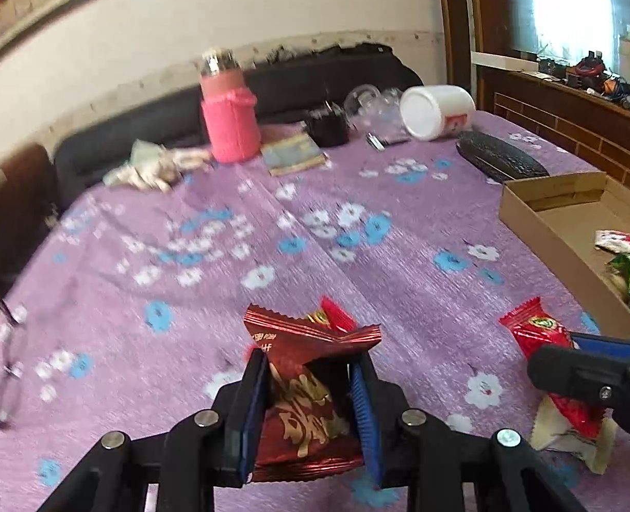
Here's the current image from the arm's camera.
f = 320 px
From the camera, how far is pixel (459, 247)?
242 mm.

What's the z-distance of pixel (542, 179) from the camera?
257 mm.

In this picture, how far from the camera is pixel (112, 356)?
199 mm.

